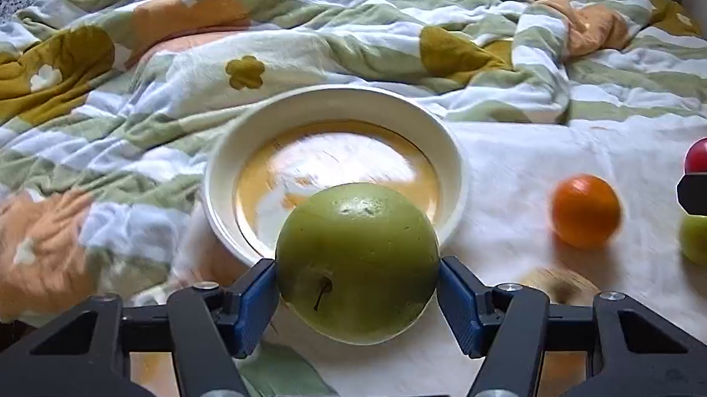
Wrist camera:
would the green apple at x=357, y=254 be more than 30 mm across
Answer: yep
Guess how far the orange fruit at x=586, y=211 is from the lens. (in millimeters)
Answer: Estimated at 300 mm.
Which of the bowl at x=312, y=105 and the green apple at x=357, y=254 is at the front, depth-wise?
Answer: The green apple is closer.
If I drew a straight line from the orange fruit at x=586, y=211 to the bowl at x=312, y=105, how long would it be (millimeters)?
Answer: ~240 mm
